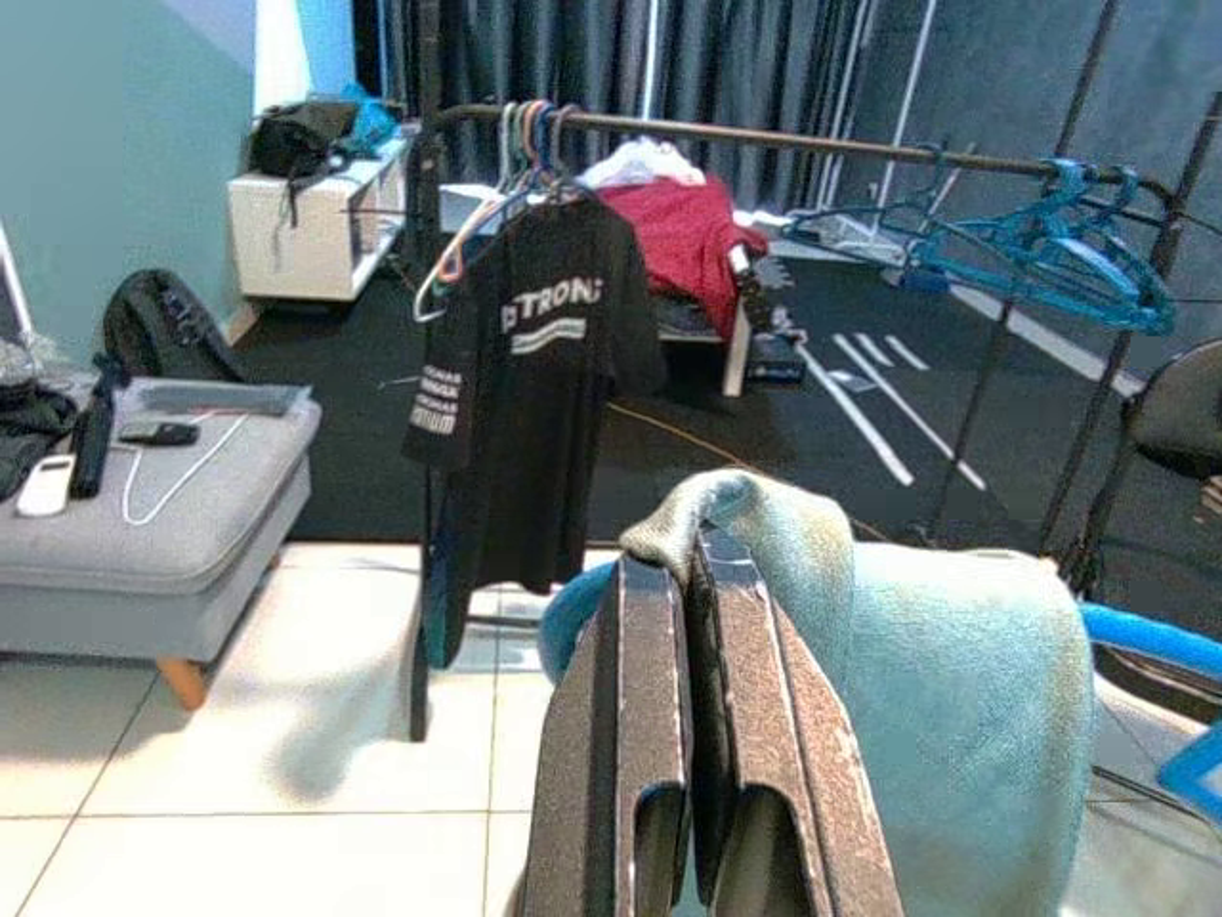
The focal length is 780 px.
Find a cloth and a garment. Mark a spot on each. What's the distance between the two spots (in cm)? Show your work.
Cloth: pixel (951, 654), depth ≈ 13.1 cm
Garment: pixel (548, 316), depth ≈ 92.7 cm
Offset in the image plane ≈ 24.3 cm
Depth offset = 92.7 − 13.1 = 79.6 cm
Straight-line distance = √(offset in the image plane² + depth offset²) = √(24.3² + 79.6²) = 83.2 cm
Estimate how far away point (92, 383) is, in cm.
112.4
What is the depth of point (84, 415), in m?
1.060
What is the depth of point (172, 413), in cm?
115.4
